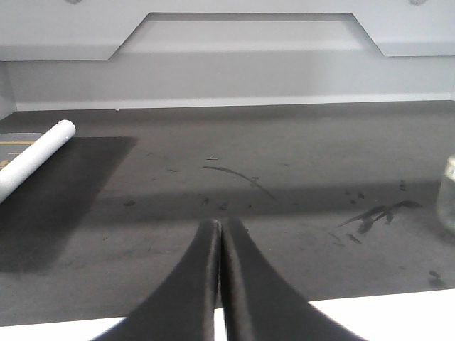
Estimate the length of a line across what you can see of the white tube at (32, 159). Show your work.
True span ≈ 3.1 cm
Edge pixels: (24, 150), (38, 165)
Span in the image = √((38 - 24)² + (165 - 150)²) = 21 px
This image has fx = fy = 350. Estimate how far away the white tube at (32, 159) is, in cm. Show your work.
Depth = focal length · true span / span in the image = 350 · 3.1 / 21 = 51.7 cm
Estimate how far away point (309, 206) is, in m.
0.48
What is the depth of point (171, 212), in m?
0.46
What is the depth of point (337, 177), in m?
0.56
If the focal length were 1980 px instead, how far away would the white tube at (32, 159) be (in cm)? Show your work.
Depth = focal length · true span / span in the image = 1980 · 3.1 / 21 = 292.3 cm
